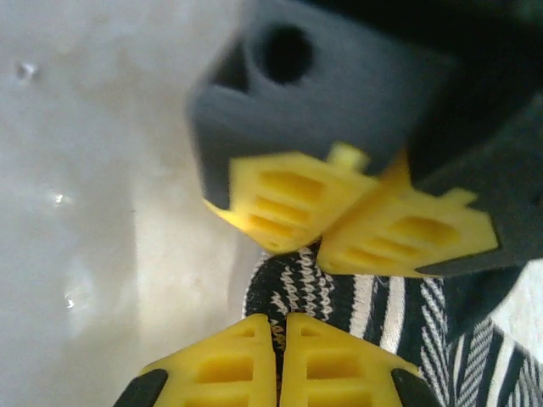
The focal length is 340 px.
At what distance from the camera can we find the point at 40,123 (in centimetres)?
7.9

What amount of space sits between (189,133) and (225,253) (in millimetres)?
38

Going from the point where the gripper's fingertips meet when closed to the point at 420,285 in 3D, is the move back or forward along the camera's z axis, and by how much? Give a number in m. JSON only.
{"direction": "forward", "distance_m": 0.044}

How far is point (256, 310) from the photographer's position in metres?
0.095

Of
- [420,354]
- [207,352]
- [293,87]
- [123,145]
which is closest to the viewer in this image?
[293,87]

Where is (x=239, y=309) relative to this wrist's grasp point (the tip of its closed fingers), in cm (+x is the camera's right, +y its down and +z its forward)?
(-1.1, -0.3, 1.2)

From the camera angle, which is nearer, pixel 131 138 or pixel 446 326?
pixel 131 138

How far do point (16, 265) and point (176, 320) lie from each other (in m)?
0.040

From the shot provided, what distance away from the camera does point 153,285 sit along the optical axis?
0.297ft

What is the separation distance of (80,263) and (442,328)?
0.473 feet

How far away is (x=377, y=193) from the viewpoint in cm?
5.2

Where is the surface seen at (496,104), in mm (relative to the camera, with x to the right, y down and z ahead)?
(22, -10, 32)

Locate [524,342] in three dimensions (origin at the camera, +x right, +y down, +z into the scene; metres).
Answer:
(0.176, 0.094, 0.229)

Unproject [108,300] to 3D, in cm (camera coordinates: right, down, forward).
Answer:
(-4.1, 2.4, 8.4)

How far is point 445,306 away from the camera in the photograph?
0.147 m

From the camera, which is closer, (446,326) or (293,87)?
(293,87)

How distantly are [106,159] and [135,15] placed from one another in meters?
0.043

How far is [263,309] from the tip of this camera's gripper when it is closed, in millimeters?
7

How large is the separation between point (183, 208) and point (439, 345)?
4.90 inches

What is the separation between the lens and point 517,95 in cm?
3.0

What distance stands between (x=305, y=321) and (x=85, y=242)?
0.058 metres

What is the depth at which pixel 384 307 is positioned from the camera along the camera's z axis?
12.4 cm

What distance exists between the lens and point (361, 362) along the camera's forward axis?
6.8cm

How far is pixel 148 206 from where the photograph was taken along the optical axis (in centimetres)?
9.2

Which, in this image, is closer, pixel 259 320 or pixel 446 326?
pixel 259 320

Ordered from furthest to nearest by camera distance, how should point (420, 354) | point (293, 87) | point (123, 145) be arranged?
1. point (420, 354)
2. point (123, 145)
3. point (293, 87)

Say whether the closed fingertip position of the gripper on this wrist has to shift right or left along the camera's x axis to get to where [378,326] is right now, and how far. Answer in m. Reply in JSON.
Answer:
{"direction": "right", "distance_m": 0.038}
